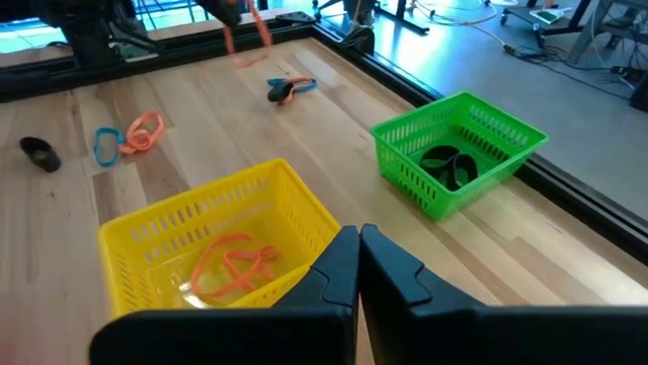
### The yellow basket at 259,203 right or left of gripper?
left

### For avoiding the green basket at 460,122, which lateral direction is correct for the gripper?
left

### As the frame is displayed, does the yellow basket at 259,203 sit down or up from the green basket at 460,122?
down

